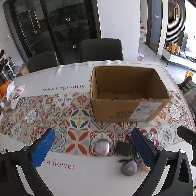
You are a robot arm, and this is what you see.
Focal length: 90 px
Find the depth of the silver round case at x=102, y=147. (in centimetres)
Approx. 26.1 cm
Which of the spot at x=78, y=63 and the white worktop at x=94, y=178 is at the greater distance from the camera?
The spot at x=78, y=63
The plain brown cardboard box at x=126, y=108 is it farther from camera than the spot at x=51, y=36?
Nope
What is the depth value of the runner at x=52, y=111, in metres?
Approx. 0.392 m
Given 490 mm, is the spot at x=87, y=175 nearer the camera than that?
Yep
